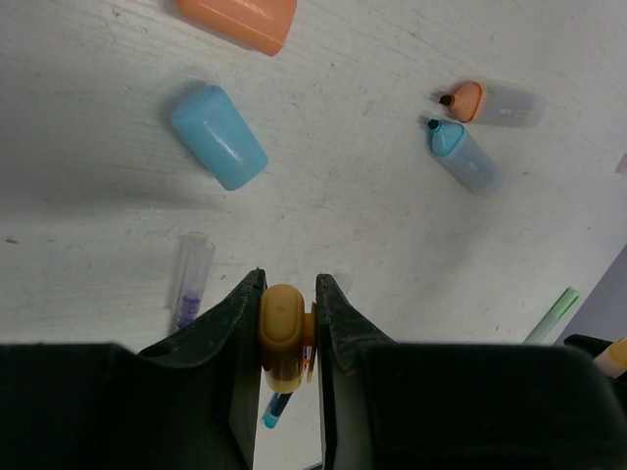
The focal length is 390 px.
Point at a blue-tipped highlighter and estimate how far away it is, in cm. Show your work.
Pixel: (463, 156)
Endpoints: (447, 169), (476, 143)
Apparent span = sqrt((476 - 447)**2 + (169 - 143)**2) = 39 px
Real span ~ 2.4 cm
Depth = focal length * real span / apparent span = 390 * 2.4 / 39 = 24.0 cm
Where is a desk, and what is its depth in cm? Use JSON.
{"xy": [372, 225], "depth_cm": 25.2}
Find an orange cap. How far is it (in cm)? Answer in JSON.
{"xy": [238, 20], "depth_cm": 13.1}
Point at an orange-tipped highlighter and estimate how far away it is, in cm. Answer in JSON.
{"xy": [490, 101], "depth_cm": 22.9}
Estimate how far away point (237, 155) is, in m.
0.156
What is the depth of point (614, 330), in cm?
64.1
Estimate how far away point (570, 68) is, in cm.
27.9
